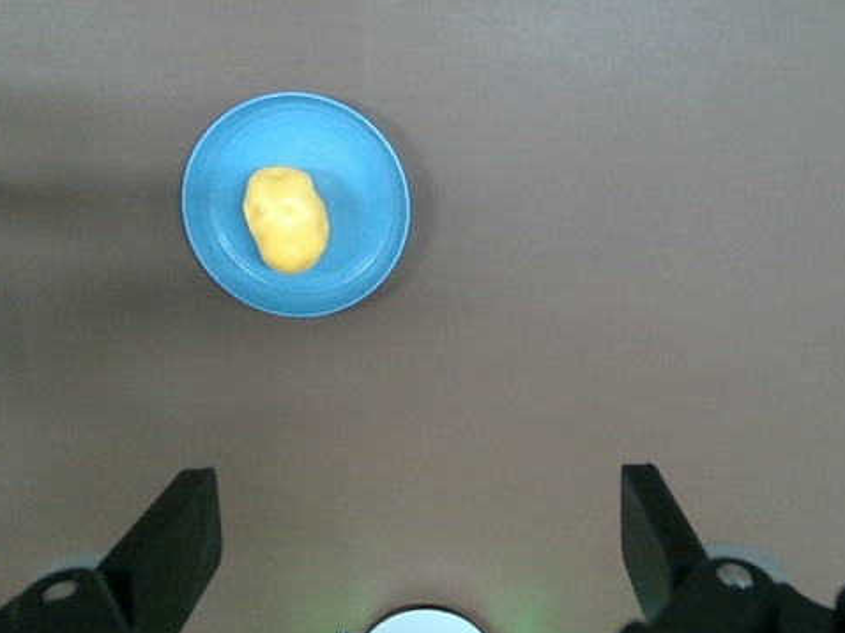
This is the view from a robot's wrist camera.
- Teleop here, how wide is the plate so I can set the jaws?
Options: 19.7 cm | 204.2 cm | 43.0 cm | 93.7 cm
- 19.7 cm
